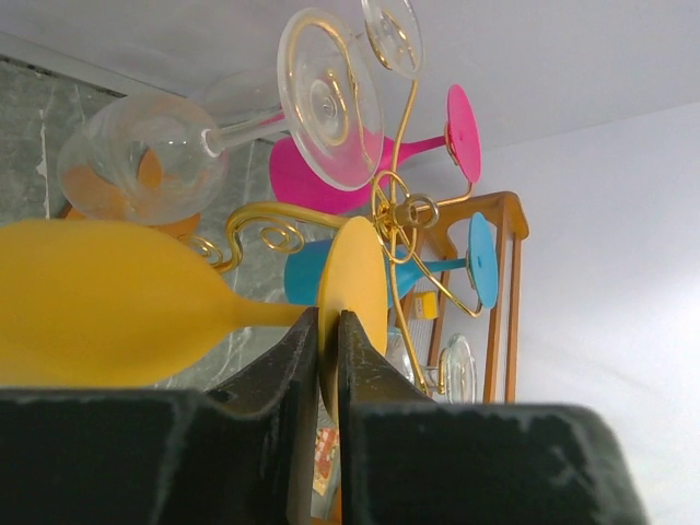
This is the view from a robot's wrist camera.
Prompt: Give me the depth of the surface at <446, 28>.
[A] 4521 millimeters
[B] 2083 millimeters
[C] 442 millimeters
[D] 959 millimeters
Response: [C] 442 millimeters

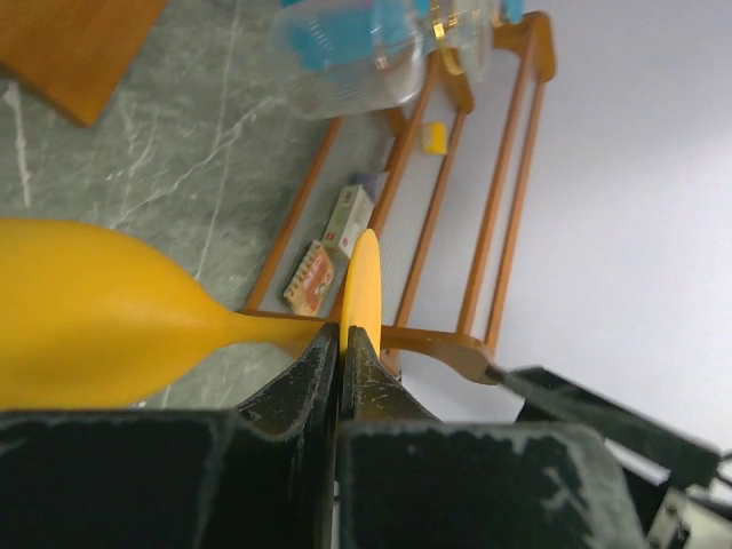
Prompt: Give me the depth of the surface at <639, 359>.
[A] 700 millimeters
[B] 1761 millimeters
[C] 1110 millimeters
[D] 2794 millimeters
Response: [A] 700 millimeters

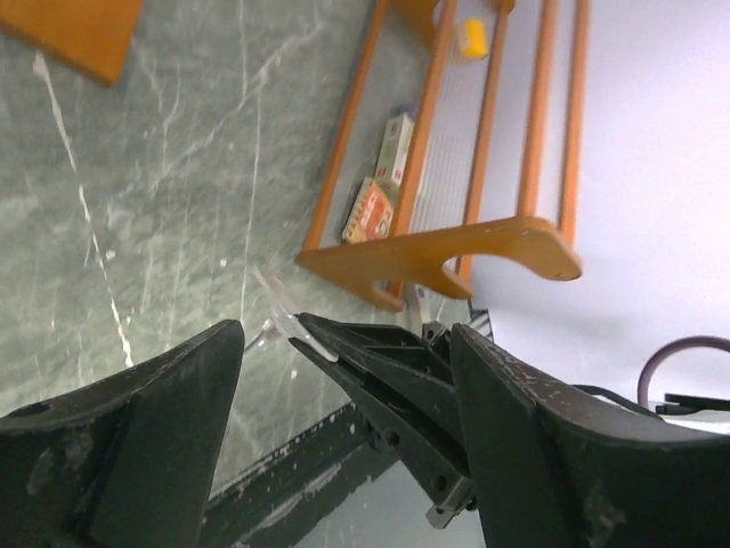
Prompt: Give me the depth of the surface at <364, 516>.
[A] 340 millimeters
[B] 609 millimeters
Response: [B] 609 millimeters

